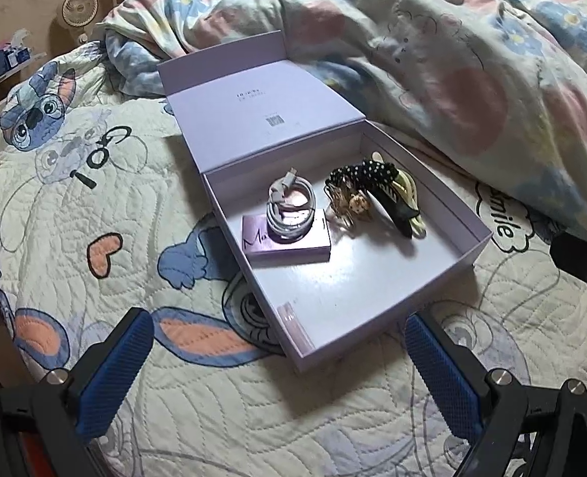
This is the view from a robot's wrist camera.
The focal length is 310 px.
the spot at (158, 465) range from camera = 184 millimeters.
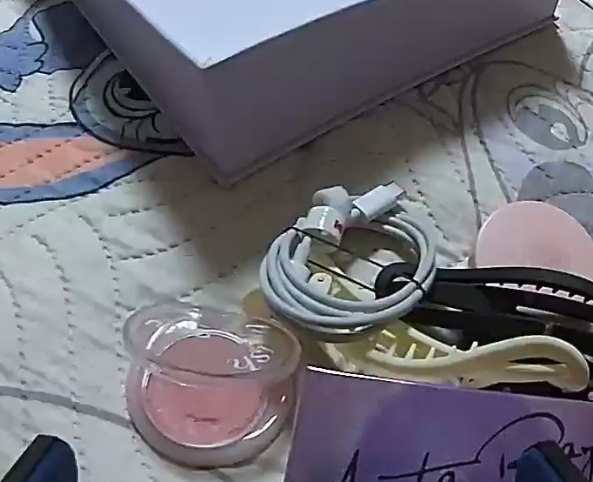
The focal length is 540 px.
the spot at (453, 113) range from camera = 232 millimeters.
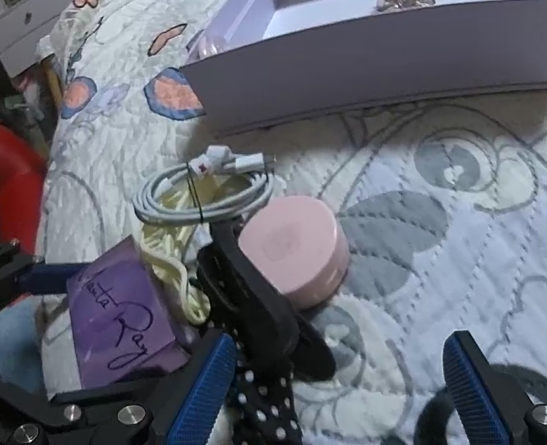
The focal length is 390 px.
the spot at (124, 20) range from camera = 558 millimeters.
